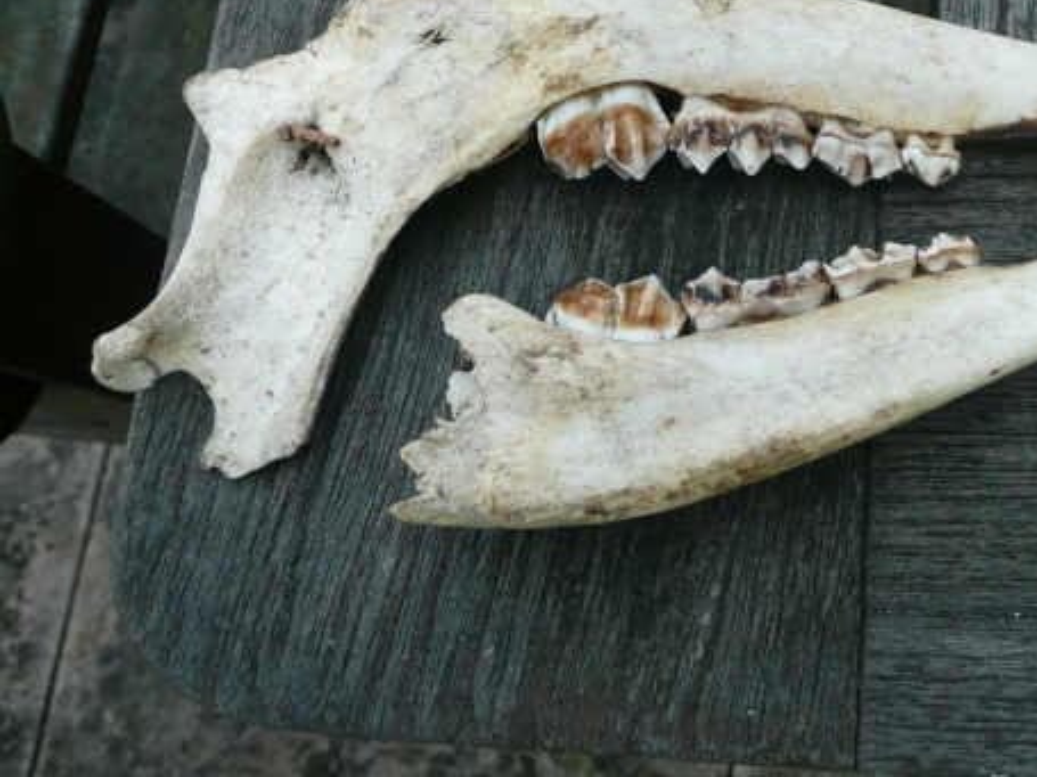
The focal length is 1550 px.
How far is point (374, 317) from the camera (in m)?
0.20
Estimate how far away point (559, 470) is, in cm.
17.3
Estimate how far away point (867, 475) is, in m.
0.19
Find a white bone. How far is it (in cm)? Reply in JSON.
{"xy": [532, 58], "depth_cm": 18.8}
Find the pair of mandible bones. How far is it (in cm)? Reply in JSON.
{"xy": [750, 333], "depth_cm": 18.1}
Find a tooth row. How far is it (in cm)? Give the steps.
Position in the image: (748, 295)
Edge pixels: (548, 322), (981, 258)
Span in the image = √((981 - 548)² + (322 - 258)²) = 438 px
Physical span ≈ 5.2 cm
Depth = focal length × physical span / span in the image = 1550 × 5.2 / 438 = 18.4 cm
